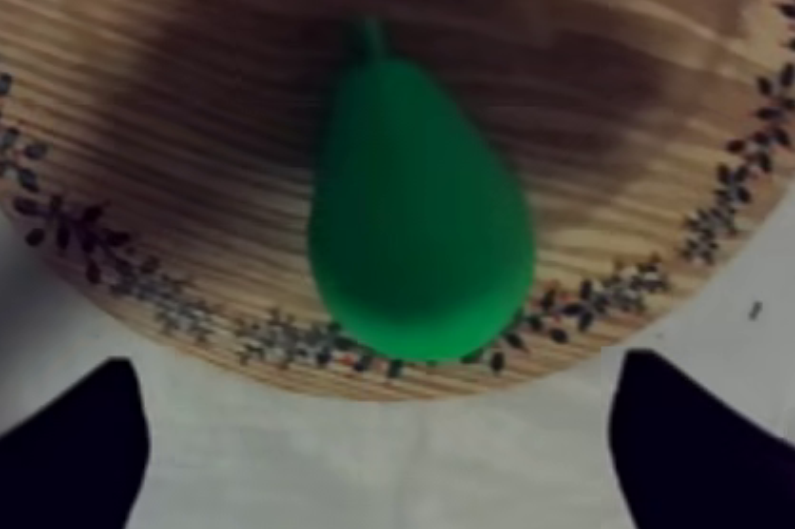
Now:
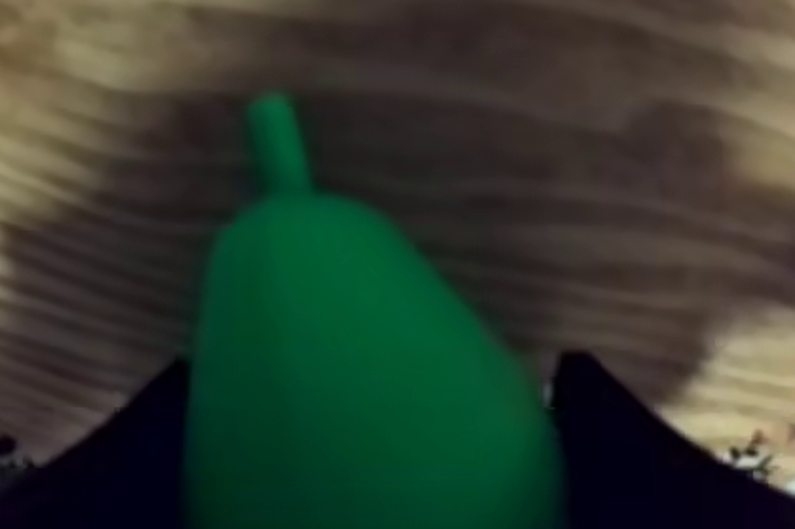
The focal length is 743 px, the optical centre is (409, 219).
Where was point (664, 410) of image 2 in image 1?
[588, 230]
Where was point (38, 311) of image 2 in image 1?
[192, 159]
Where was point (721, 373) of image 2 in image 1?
[624, 205]
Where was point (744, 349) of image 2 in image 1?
[637, 189]
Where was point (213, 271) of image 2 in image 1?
[339, 97]
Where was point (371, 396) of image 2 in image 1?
[428, 145]
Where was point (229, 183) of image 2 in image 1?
[329, 73]
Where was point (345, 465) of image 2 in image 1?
[416, 177]
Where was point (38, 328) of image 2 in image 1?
[191, 170]
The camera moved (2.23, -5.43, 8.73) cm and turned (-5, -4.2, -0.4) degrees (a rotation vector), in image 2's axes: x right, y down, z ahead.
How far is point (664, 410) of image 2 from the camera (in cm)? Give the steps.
Same point in image 1: (588, 230)
Lens distortion: too large to triangulate
Estimated depth ≈ 14.1 cm
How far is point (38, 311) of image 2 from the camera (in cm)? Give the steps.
Same point in image 1: (192, 159)
Lens distortion: too large to triangulate
Estimated depth ≈ 12.7 cm
